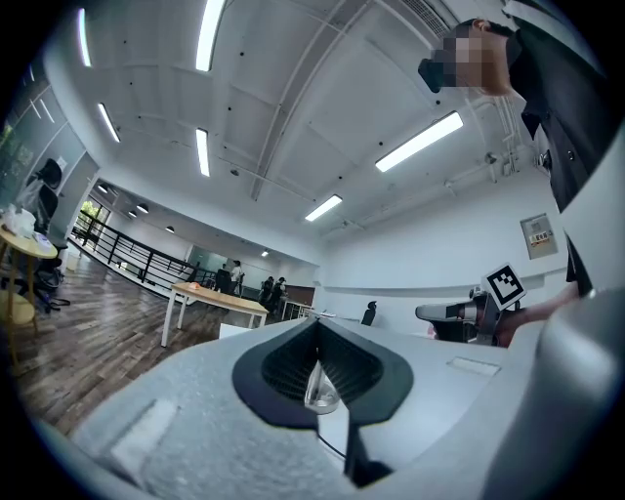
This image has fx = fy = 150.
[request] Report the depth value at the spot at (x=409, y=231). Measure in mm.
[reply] 2606mm.
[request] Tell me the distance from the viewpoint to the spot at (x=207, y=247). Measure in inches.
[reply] 180.5in.
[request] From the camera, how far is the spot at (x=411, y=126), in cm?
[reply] 150.8cm.
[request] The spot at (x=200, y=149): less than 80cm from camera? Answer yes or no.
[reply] No.
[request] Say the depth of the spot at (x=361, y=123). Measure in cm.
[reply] 175.3cm.
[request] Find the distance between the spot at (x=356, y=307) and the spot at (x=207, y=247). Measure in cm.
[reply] 518.8cm.
